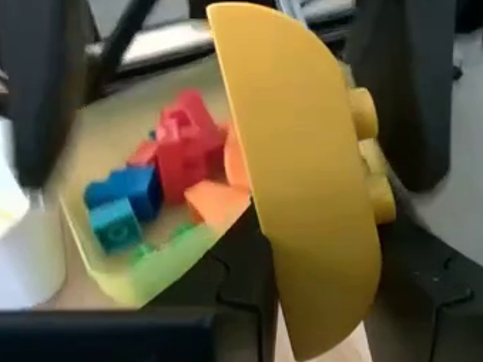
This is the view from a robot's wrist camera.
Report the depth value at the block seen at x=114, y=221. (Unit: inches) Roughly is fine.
about 13 in
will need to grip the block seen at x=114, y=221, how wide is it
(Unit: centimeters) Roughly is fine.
about 3 cm
